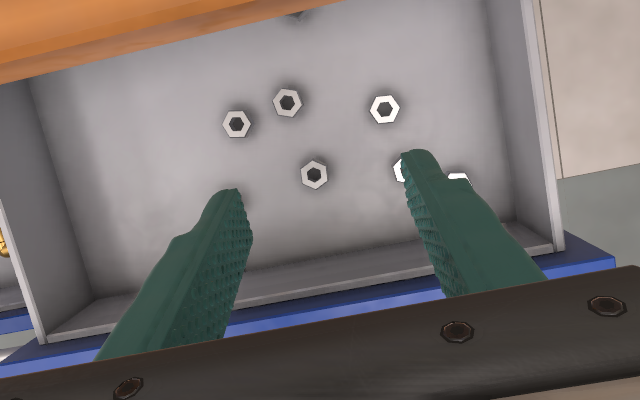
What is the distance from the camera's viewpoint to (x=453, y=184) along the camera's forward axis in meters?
0.14

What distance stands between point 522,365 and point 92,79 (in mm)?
445

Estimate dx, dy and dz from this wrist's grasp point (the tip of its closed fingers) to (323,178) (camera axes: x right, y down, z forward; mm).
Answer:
(1, -18, 220)

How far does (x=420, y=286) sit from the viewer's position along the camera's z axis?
0.33 metres

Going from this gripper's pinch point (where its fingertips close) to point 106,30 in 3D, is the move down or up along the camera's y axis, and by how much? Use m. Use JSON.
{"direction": "up", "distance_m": 0.072}

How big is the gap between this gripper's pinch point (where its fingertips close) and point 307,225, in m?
0.24

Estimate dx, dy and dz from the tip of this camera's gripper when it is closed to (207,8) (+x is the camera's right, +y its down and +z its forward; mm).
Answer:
(-49, -80, 10)

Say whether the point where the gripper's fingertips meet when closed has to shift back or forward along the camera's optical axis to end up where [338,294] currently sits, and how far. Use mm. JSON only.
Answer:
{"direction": "forward", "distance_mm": 166}

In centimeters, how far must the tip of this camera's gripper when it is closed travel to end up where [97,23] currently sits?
12.2

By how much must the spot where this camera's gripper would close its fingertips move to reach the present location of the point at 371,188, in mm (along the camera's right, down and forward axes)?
(45, -9, 232)

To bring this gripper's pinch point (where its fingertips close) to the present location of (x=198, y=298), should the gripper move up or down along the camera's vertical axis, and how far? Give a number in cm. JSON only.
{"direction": "down", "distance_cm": 2.7}

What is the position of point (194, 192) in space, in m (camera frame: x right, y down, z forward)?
(-0.116, -0.007, 0.429)

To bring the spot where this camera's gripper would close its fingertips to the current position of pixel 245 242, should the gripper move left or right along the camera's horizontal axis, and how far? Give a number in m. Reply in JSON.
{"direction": "left", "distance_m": 0.030}

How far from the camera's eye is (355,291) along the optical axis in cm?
35.0

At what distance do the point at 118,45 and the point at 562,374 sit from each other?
22.6 centimetres

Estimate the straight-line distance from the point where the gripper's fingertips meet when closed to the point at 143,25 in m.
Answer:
0.11

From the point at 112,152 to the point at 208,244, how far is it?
333 mm

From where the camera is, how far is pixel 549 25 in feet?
3.09

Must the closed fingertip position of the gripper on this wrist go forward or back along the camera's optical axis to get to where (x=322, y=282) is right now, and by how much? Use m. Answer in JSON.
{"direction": "forward", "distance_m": 0.176}

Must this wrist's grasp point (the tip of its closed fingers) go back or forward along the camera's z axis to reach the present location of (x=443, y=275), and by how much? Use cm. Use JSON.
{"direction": "back", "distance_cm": 6.4}
